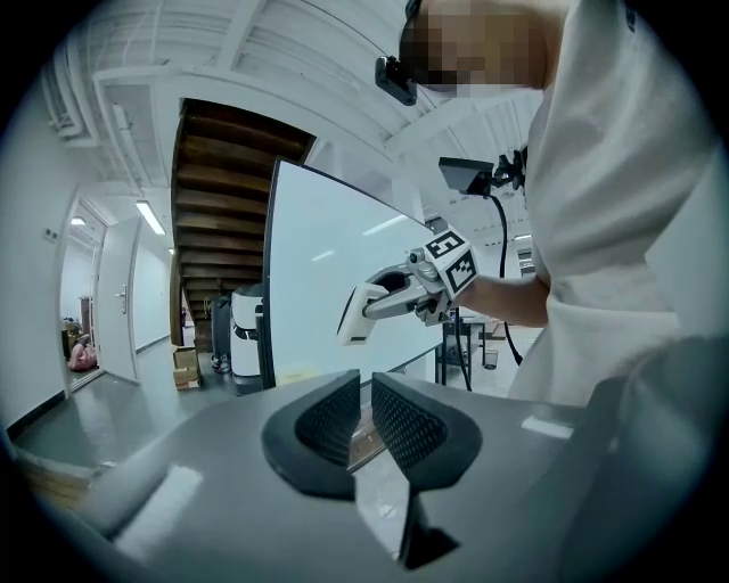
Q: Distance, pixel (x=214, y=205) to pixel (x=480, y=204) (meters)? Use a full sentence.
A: The straight-line distance between pixel (x=214, y=205) and pixel (x=480, y=204) is 4.02 metres.
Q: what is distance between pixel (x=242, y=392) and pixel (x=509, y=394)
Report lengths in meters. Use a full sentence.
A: Measured point to point, pixel (x=242, y=392) and pixel (x=509, y=394) are 2.71 metres apart.
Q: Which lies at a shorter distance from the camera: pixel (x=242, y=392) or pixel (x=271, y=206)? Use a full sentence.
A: Measured from the camera, the closer of pixel (x=242, y=392) and pixel (x=271, y=206) is pixel (x=271, y=206).
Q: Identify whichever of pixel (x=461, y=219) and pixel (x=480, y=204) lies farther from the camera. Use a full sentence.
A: For pixel (x=461, y=219) versus pixel (x=480, y=204), the deeper object is pixel (x=461, y=219).
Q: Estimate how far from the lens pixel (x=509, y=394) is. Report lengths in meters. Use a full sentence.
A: Pixel (x=509, y=394) has a depth from the camera of 1.41 metres.
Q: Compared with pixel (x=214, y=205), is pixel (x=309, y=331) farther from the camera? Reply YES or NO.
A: NO
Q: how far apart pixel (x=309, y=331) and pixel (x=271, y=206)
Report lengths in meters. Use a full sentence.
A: Between pixel (x=309, y=331) and pixel (x=271, y=206), the distance is 0.42 metres.
